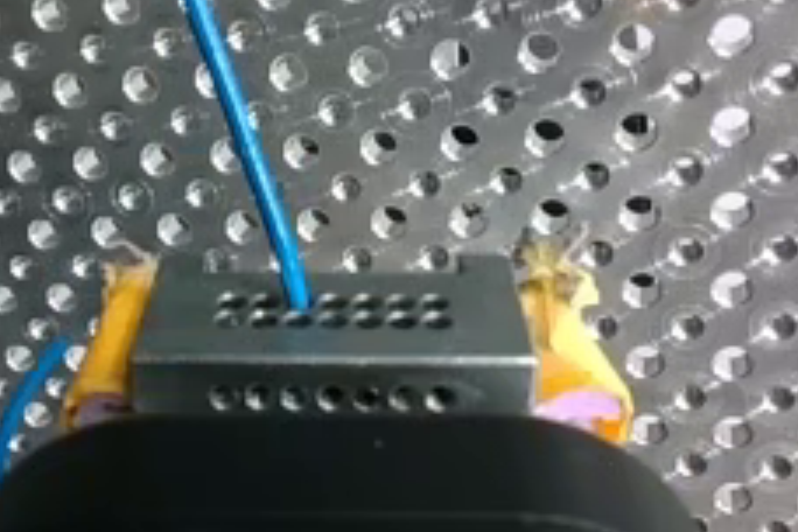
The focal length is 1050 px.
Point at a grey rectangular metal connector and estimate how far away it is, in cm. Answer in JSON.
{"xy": [407, 344], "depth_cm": 10.9}
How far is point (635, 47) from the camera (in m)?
0.255
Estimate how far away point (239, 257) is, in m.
0.308
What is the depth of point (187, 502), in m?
0.081
